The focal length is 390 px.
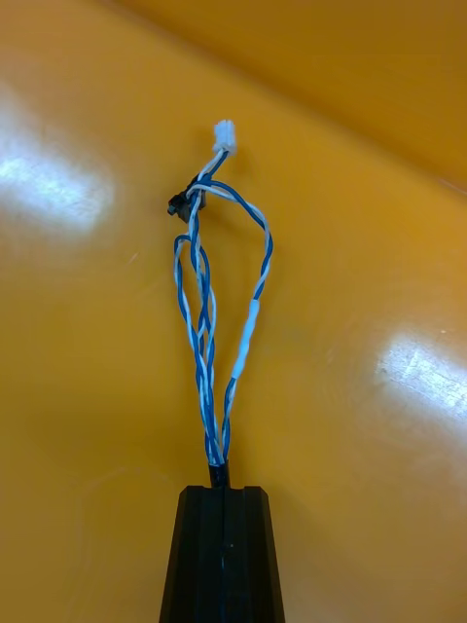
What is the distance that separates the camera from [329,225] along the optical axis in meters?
0.116

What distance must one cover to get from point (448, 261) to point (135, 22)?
0.394 ft

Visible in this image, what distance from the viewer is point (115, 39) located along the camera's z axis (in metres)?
0.116

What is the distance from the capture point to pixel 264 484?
0.115 m

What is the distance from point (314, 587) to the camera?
11.6 centimetres

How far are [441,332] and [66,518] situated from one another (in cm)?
12.6

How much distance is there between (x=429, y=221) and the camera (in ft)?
0.385

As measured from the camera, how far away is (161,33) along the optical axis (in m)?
0.115

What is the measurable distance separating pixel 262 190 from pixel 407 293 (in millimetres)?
54

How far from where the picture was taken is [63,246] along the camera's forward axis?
0.114 metres

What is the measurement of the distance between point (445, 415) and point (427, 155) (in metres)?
0.079

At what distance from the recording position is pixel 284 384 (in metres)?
0.116

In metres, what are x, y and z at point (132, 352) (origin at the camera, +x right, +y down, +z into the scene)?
(-0.027, 0.012, 0.114)

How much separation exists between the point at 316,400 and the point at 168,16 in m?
0.122

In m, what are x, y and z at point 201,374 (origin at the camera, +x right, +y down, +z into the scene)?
(-0.007, 0.019, 0.114)

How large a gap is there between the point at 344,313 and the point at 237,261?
3.6 centimetres

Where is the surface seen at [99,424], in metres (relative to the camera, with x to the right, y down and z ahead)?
(-0.037, 0.034, 0.114)

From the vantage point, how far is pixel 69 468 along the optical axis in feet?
0.371
